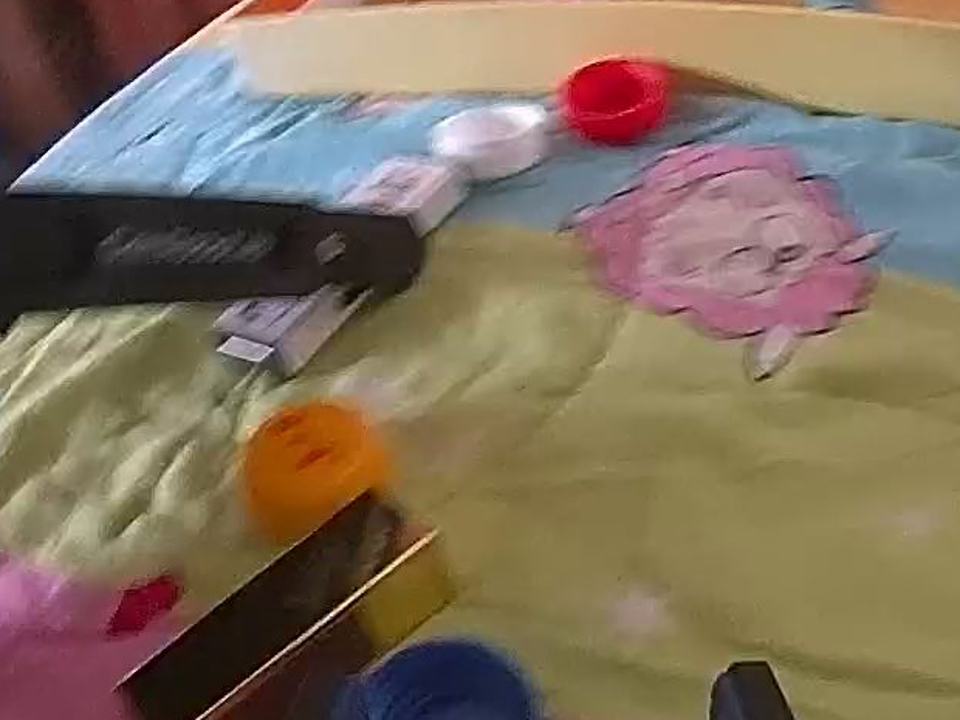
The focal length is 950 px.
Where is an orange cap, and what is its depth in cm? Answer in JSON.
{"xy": [310, 460], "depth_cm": 18.1}
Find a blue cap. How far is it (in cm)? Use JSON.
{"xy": [448, 705], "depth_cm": 14.8}
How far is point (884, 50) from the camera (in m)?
0.242
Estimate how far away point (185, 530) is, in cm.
19.0
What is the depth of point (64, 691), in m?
0.165
